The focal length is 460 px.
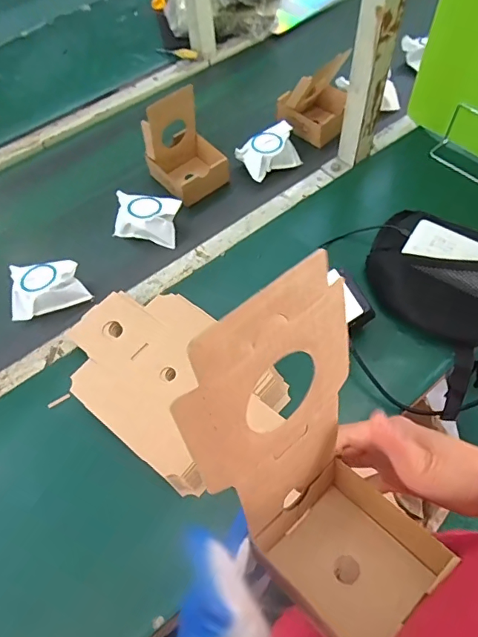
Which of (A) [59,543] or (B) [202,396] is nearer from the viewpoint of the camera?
(B) [202,396]

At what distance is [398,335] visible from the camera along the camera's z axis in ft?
2.035

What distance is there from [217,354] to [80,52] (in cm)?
116.3

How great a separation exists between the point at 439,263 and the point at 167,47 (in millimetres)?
833

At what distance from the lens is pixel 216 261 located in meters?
0.700

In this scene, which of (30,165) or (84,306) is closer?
(84,306)

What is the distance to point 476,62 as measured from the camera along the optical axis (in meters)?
0.572

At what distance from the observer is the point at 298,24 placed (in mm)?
1067

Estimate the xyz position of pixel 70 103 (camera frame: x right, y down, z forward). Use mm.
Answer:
(-377, -482, 1025)

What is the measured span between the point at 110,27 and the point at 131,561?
1204mm

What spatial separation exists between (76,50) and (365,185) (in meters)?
0.799

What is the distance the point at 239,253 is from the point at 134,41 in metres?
0.731

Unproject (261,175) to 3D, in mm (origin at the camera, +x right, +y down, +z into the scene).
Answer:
(40, -250, 798)

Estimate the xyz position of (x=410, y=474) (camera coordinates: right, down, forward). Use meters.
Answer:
(0.127, 0.116, 0.340)

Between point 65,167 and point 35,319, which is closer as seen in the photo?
point 35,319

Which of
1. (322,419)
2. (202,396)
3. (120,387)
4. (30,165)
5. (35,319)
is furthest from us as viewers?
(30,165)

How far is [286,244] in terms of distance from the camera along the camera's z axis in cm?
72.3

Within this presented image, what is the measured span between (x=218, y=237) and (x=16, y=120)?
59.2cm

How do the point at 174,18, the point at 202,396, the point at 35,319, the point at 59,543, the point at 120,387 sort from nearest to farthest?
the point at 202,396 < the point at 59,543 < the point at 120,387 < the point at 35,319 < the point at 174,18

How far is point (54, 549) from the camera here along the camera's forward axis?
499 mm

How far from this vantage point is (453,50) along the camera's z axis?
0.584 meters

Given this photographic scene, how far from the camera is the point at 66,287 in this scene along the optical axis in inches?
26.65

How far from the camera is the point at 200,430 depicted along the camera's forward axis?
22.9 centimetres
